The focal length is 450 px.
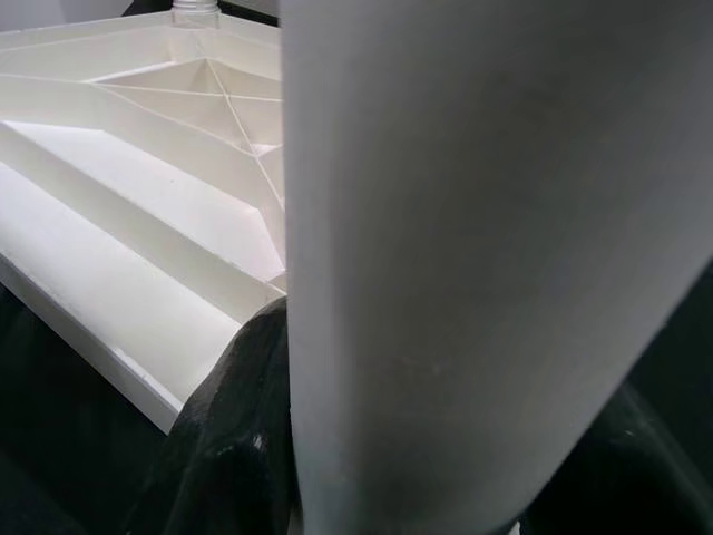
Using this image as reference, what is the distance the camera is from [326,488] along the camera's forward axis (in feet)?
0.198

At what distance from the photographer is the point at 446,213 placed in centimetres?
4.9

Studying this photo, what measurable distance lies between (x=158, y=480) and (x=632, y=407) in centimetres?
6.1

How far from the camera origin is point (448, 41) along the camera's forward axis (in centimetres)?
4.2

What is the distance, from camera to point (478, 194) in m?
0.047

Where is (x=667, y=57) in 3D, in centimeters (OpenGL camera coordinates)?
(2.8, 1.9, -4.1)

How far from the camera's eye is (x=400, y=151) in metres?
0.048

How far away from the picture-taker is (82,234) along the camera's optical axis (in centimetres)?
21.5

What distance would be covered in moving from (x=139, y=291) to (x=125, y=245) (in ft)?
0.112

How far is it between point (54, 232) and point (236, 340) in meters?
0.191

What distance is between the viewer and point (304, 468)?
0.062m

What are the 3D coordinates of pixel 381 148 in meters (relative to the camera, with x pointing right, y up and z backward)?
(0.003, 0.012, -0.048)

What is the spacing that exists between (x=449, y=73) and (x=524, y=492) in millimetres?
52

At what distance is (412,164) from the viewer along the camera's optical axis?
0.156 ft

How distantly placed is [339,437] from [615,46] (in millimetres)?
51

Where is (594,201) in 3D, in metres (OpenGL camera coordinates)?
(0.025, 0.006, -0.048)

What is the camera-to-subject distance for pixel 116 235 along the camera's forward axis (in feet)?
0.707

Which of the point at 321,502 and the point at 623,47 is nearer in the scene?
the point at 623,47
